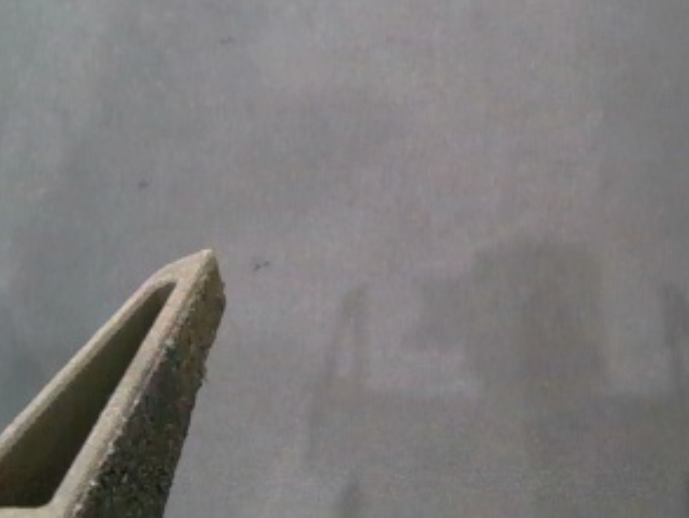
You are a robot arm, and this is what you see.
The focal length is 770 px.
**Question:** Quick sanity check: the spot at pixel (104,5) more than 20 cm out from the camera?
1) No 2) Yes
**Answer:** 2

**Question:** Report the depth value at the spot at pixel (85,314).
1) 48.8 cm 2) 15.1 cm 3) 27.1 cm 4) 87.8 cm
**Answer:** 3

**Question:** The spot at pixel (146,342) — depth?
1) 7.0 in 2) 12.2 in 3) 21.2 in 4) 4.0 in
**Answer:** 4

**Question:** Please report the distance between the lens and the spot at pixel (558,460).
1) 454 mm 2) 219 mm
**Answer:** 2

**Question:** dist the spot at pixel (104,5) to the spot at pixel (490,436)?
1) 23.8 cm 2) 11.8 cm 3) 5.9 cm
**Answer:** 1

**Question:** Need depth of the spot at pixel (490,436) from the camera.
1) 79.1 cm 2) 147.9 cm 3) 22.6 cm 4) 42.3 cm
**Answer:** 3

